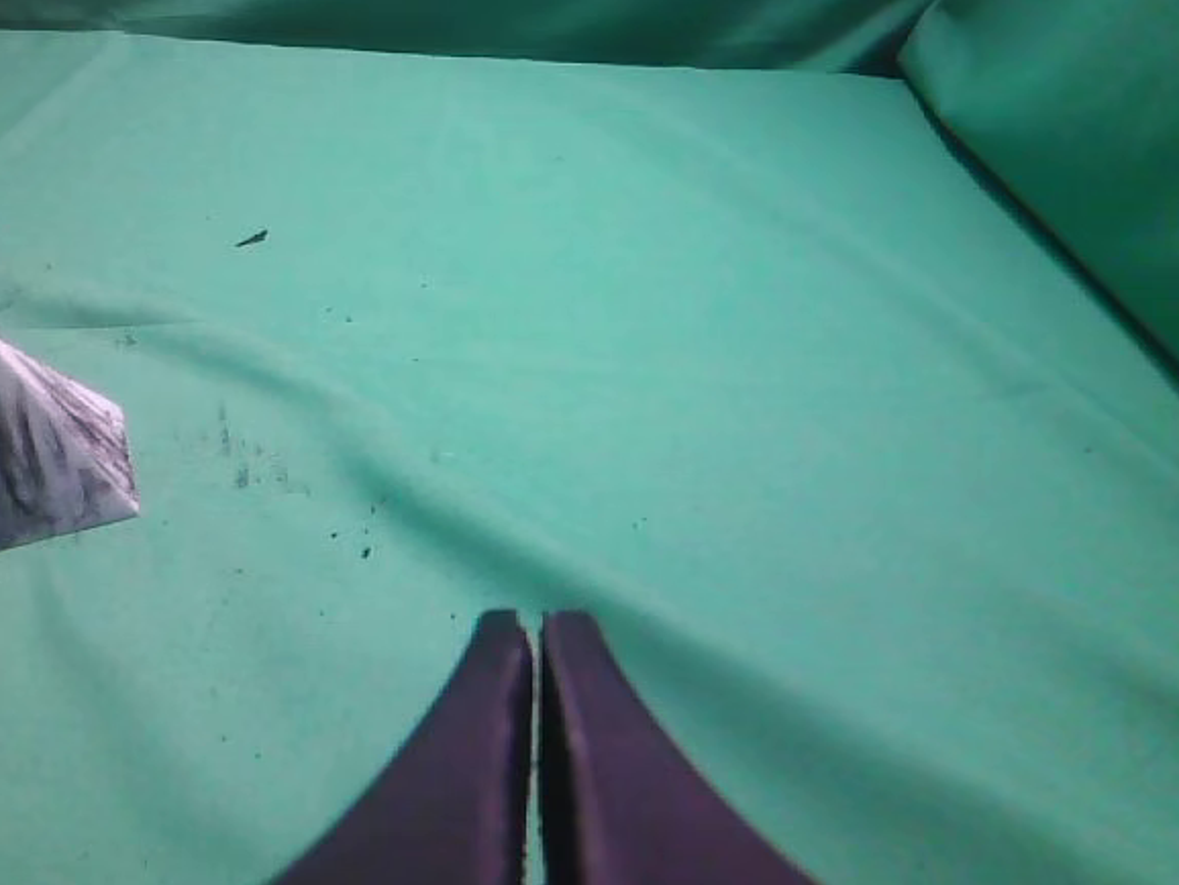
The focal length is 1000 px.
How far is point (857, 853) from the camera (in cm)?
23.8
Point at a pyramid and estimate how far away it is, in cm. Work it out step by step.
Location: (35, 465)
Edge pixels: (2, 341), (37, 538)
Apparent size = √((37 − 2)² + (538 − 341)²) = 200 px
Actual size ≈ 6.0 cm
Depth = focal length × actual size ÷ apparent size = 1000 × 6.0 ÷ 200 = 30.0 cm
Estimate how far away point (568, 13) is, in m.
0.674
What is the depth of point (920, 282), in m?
0.448
